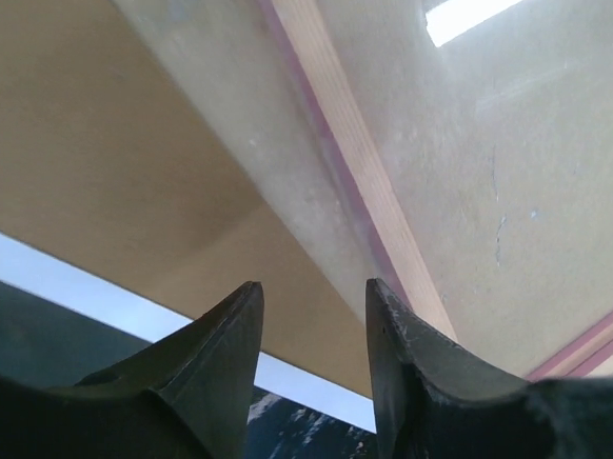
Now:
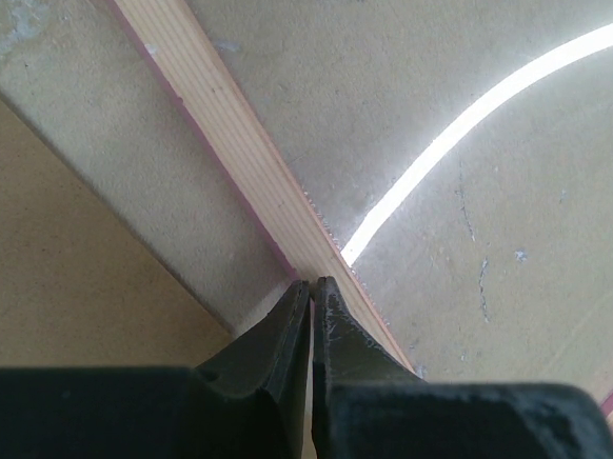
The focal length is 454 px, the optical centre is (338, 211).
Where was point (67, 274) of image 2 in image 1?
[197, 204]
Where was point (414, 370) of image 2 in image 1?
[439, 297]
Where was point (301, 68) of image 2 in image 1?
[379, 52]
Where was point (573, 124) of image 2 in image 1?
[596, 108]
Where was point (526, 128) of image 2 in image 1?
[554, 110]
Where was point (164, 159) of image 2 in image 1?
[269, 121]
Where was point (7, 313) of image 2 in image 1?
[155, 229]
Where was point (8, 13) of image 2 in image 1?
[166, 1]
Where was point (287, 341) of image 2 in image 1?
on the gripper
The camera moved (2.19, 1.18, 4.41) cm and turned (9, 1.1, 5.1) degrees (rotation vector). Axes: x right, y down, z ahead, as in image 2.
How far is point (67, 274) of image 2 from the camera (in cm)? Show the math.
Same point in image 1: (197, 204)
Lens distortion: small
Corrected for the turn = (197, 204) rotated by (-9, -1.1, -5.1) degrees = (189, 289)
Parallax in x = 189 − 67 = 122 px
Pixels from centre = 189 − 338 = -149 px
Depth = (focal length × move right − pixels from centre × move ahead) / parallax = (454 × 2.19 − (-149) × 4.41) / 122 = (994.26 − (-657.09)) / 122 = 1651.35 / 122 = 13.5 cm
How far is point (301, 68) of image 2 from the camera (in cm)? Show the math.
Same point in image 1: (379, 52)
Lens distortion: small
Corrected for the turn = (379, 52) rotated by (-9, -1.1, -5.1) degrees = (358, 126)
Parallax in y = 126 − 68 = 58 px
Pixels from centre = 126 − 211 = -85 px
Depth = (focal length × move down − pixels from centre × move ahead) / parallax = (454 × 1.18 − (-85) × 4.41) / 58 = (535.72 − (-374.85)) / 58 = 910.57 / 58 = 15.7 cm
